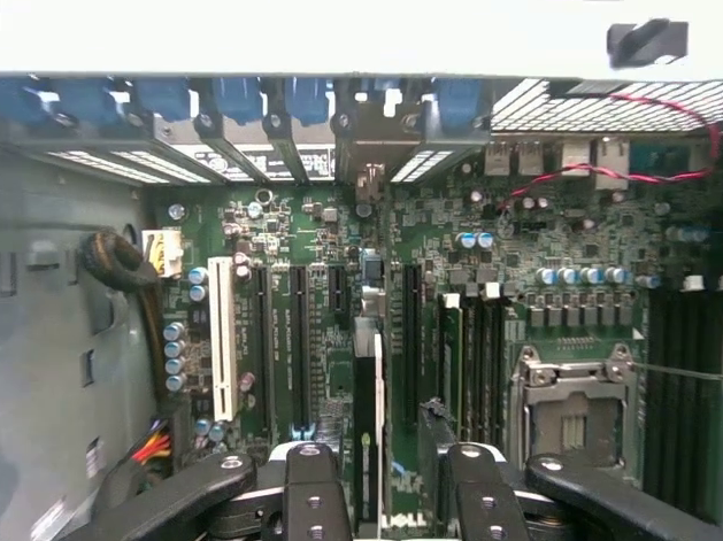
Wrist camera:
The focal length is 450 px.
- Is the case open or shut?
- Open
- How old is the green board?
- Can't tell from the photo
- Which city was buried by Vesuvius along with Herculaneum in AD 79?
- Pompeii
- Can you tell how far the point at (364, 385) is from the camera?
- 0.181m or so.
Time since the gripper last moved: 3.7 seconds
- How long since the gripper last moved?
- 3.7 seconds
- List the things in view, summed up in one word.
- Electronics
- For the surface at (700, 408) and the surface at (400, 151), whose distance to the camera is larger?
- It would be the surface at (700, 408).
